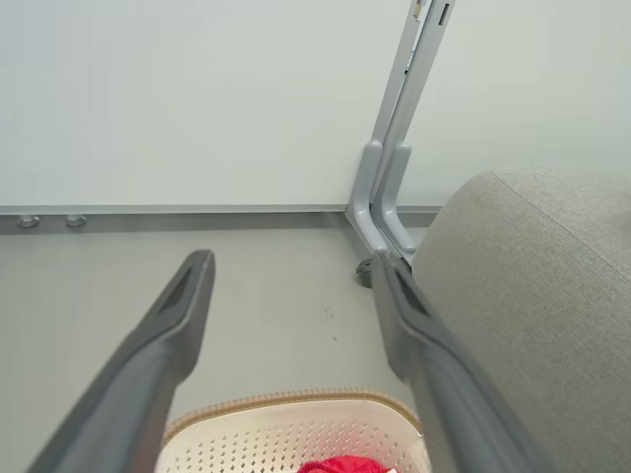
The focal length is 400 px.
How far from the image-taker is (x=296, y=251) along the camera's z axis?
0.845 metres

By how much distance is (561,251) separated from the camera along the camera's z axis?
46.2cm

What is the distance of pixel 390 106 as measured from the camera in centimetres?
78.2

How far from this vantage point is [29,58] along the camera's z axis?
532mm

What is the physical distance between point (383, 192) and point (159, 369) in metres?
0.840

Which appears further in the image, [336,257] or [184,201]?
[336,257]

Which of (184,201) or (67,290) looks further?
(184,201)

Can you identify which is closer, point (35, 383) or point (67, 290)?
point (35, 383)

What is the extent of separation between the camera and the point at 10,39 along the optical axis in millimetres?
510

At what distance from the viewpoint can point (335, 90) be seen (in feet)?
2.384

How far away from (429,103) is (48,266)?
0.780 metres

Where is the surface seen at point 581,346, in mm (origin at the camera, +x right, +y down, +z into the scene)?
(271, 113, 417)

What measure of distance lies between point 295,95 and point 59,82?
0.380 m

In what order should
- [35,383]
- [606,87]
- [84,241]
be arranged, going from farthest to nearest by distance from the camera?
[606,87]
[84,241]
[35,383]

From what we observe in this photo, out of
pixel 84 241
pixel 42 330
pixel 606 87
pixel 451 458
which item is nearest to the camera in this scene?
pixel 451 458

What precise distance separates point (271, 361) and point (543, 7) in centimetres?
80.2

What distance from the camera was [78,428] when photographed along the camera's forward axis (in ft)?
0.181

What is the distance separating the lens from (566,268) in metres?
0.450

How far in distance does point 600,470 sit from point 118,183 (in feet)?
2.549

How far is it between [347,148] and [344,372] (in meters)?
0.433

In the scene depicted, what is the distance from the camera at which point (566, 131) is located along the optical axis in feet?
3.168

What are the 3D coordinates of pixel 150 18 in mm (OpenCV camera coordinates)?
(-241, -320, 558)

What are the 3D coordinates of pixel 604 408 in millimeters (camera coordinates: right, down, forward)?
(279, 167, 393)
